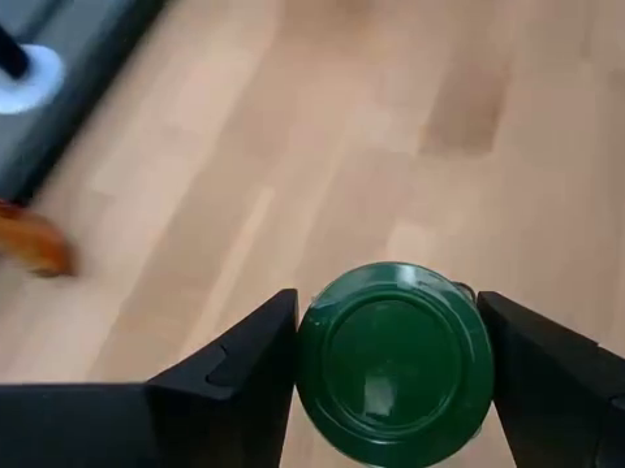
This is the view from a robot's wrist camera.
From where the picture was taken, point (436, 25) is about 332 mm away.
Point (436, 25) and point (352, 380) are 327 mm apart.
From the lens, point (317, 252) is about 270 mm away.
